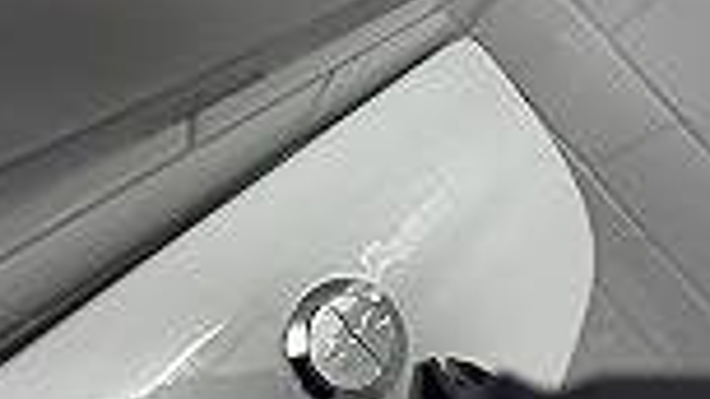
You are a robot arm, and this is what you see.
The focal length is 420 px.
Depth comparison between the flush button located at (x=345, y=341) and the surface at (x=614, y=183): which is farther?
The more distant is the surface at (x=614, y=183).

